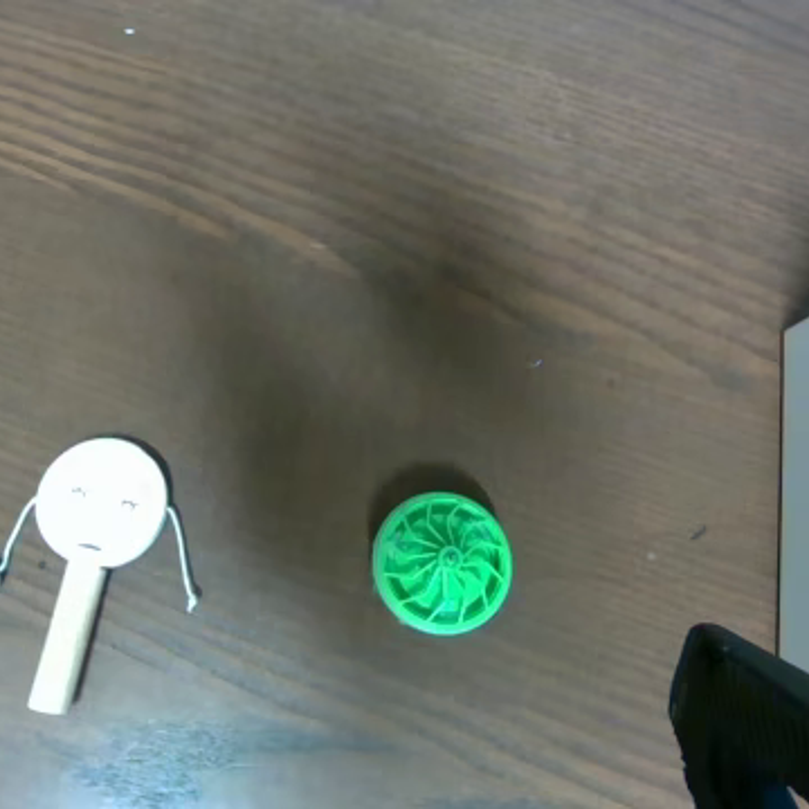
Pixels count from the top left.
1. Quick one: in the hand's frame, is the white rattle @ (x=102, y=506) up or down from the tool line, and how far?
The gripper's vertical error to the white rattle @ (x=102, y=506), expressed in its own frame, is 87 mm down.
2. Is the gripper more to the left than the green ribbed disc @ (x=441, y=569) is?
yes
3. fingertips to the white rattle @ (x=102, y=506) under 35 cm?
yes
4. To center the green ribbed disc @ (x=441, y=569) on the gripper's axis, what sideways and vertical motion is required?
Move 46 mm to the right and 98 mm down.
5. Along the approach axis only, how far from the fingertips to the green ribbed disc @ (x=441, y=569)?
Something like 141 mm.
